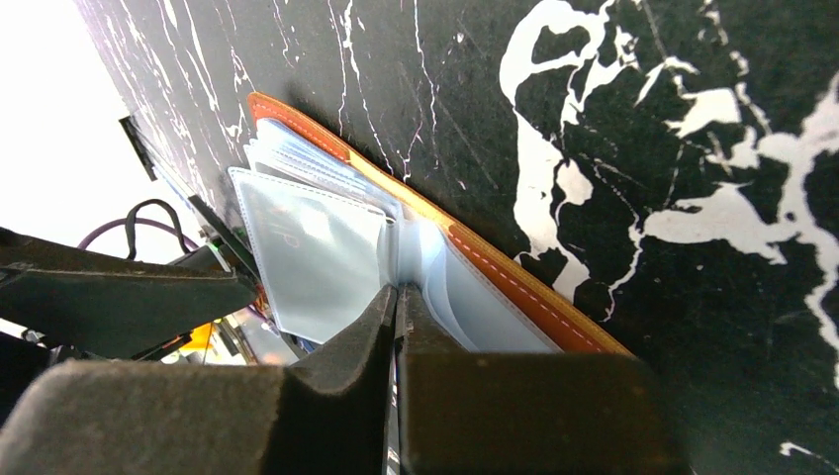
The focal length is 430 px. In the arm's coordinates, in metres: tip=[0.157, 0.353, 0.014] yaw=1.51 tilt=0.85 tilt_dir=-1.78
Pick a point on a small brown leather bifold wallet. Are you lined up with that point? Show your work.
Small brown leather bifold wallet: at (347, 235)
Going straight down, the gripper lands at: (410, 283)
Gap right in the picture ≈ -0.014 m
Gap up in the picture ≈ 0.022 m
Picture right, in the arm's axes = (cos(yaw), sin(yaw)) = (cos(1.51), sin(1.51)) = (0.061, 0.998)
Picture up, in the arm's axes = (-sin(yaw), cos(yaw)) = (-0.998, 0.061)
Move = gap right · picture right + gap up · picture up = -0.014 · (0.061, 0.998) + 0.022 · (-0.998, 0.061) = (-0.023, -0.013) m
Target = tip + move = (0.157, 0.353) + (-0.023, -0.013) = (0.134, 0.340) m
Distance to move = √((-0.023)² + (-0.013)²) = 0.026 m
Lined up (within 0.02 m)? 0.026 ≥ 0.02, so no
